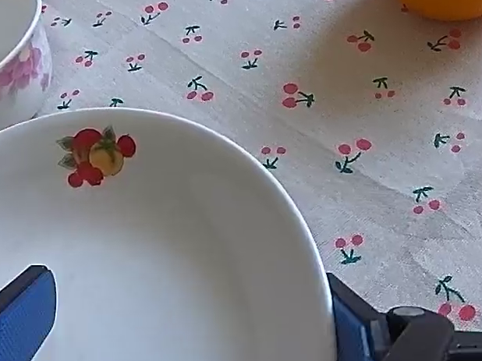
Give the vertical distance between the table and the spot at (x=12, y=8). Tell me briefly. Its height is 42 millimetres.
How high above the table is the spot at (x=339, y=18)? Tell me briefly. It's 0 millimetres up.
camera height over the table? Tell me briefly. It's 191 millimetres up.
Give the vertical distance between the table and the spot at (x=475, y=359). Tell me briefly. Its height is 96 millimetres.
